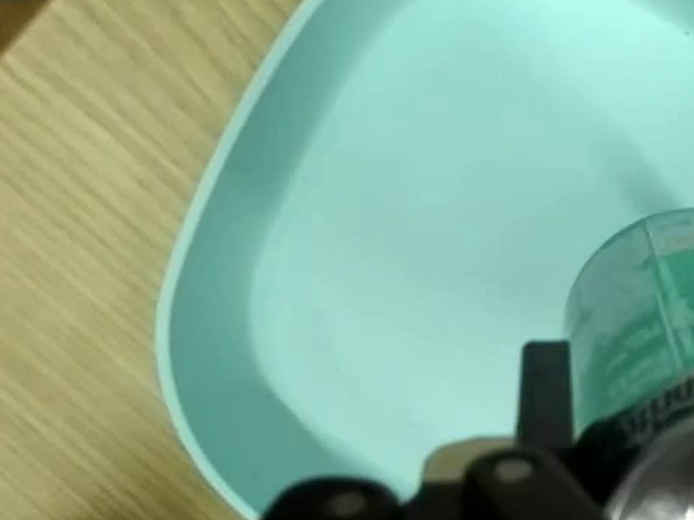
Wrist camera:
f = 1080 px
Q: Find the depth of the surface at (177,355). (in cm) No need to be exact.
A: 31 cm.
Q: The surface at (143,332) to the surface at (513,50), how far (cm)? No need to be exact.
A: 13 cm.
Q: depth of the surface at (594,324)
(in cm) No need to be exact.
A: 18 cm.
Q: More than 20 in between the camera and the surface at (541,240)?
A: No.
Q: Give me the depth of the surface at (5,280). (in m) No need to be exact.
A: 0.33 m.
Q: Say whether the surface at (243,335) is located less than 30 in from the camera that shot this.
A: Yes.
